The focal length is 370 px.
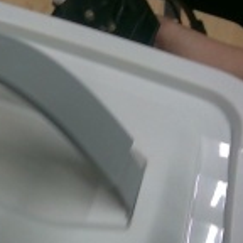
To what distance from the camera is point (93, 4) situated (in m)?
0.24

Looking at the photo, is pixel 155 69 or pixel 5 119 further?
pixel 155 69

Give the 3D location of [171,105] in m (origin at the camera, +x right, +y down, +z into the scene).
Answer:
(0.023, -0.008, 0.183)

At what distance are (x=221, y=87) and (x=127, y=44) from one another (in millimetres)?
52

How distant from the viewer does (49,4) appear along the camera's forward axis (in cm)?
42.9

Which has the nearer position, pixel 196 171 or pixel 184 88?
pixel 196 171

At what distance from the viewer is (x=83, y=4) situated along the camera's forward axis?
0.24 meters

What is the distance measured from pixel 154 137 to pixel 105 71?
45 mm

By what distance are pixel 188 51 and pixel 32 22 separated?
0.15 m

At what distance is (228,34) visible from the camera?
0.46 meters

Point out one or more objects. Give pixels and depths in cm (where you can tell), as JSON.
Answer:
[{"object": "white lid", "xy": [42, 210]}, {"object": "grey arched handle", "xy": [42, 91], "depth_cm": 12.0}]

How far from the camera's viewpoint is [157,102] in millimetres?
183

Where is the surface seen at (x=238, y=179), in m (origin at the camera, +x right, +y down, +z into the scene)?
(0.047, 0.024, 0.158)

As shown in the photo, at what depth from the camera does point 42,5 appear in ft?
1.39

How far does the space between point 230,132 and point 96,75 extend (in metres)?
0.07

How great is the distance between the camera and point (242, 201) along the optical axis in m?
0.15

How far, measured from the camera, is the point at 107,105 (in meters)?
0.18
